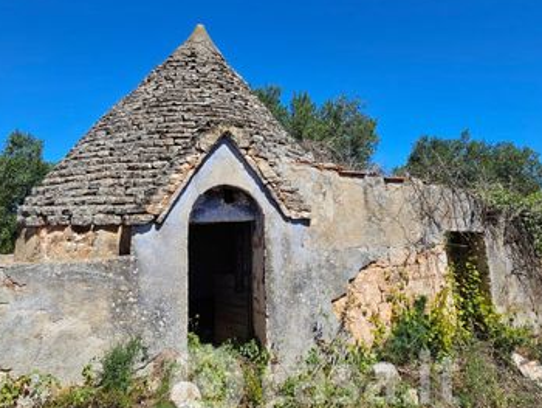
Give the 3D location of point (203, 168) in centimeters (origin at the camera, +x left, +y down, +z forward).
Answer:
(95, -53, 666)

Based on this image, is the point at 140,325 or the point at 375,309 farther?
the point at 375,309

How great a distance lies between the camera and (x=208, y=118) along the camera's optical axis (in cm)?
788

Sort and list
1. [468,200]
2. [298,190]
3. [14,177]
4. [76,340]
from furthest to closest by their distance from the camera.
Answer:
[14,177] → [468,200] → [298,190] → [76,340]

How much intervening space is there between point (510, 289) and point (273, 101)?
50.3ft

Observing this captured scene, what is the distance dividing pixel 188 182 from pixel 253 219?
1220 millimetres

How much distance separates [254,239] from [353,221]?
1.70 meters

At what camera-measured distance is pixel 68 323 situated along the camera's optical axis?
18.9ft

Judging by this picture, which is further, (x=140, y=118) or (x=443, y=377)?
(x=140, y=118)

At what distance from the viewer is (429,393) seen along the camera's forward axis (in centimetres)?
645

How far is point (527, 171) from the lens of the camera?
2734cm

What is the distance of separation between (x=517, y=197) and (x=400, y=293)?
13.4ft

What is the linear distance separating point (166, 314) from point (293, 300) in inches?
72.0

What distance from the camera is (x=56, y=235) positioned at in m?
6.86

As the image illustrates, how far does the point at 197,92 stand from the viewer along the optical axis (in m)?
8.58

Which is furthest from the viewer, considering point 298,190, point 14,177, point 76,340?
point 14,177

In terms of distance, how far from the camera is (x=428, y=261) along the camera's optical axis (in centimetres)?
804

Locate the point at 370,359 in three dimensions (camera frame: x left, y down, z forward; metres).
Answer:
(-1.60, 2.43, 6.99)

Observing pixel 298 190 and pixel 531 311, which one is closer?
pixel 298 190

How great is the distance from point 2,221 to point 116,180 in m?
24.4

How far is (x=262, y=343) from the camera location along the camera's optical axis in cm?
684

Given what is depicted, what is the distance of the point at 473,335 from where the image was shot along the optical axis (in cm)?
792

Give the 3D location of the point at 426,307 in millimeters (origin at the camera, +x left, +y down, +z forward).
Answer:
(-2809, 1849, 7828)
